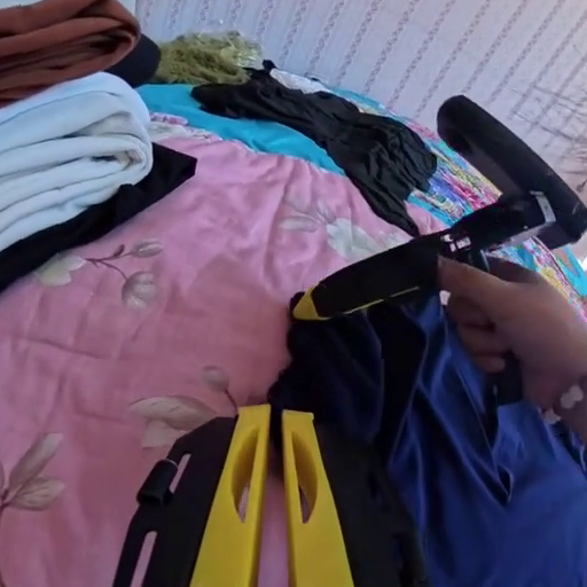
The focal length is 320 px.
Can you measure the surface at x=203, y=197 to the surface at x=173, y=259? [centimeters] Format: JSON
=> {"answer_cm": 11.4}
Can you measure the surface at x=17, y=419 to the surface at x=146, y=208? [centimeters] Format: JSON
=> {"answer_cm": 22.7}
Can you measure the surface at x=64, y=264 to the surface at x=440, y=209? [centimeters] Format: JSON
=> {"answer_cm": 68.2}
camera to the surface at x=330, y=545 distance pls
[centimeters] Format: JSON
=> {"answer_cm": 5.7}
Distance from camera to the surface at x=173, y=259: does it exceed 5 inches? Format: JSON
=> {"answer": true}
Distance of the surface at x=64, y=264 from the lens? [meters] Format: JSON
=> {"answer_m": 0.239}
